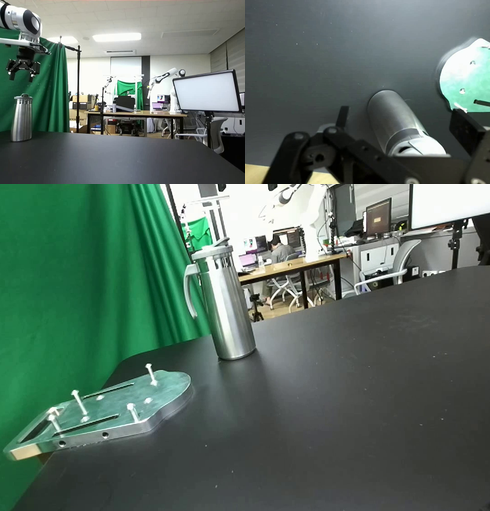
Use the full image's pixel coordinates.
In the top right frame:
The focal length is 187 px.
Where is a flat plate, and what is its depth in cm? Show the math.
Location: (482, 81)
Endpoints: (482, 112), (483, 38)
Apparent size = √((483 - 482)² + (112 - 38)²) = 74 px
Physical size ≈ 19.1 cm
Distance from the camera = focal length × physical size / apparent size = 187 × 19.1 / 74 = 48.3 cm
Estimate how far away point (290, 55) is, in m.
0.432
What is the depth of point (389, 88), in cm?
47.8
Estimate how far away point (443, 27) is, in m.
0.447
